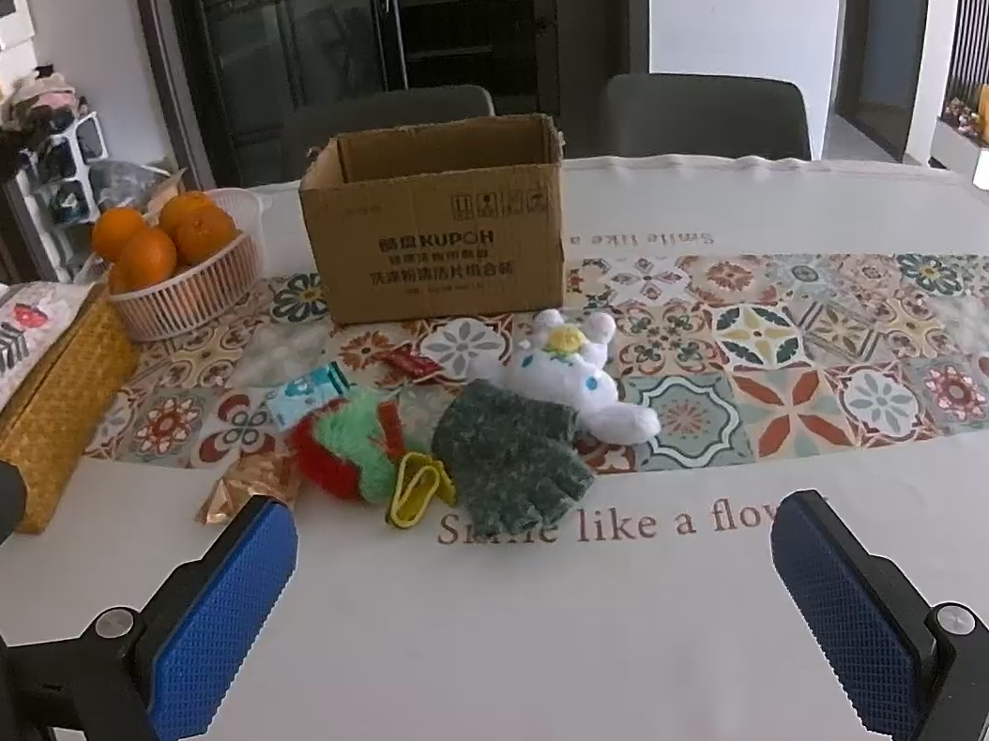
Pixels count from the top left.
Placing ten identical items end to end, which would make the longer row: ten of the cardboard box at [421, 220] or the dark green knitted glove?
The cardboard box.

A tally swapped the sizes of the two items. Which item, the dark green knitted glove or the cardboard box at [421, 220], did it record as the large one?
The dark green knitted glove.

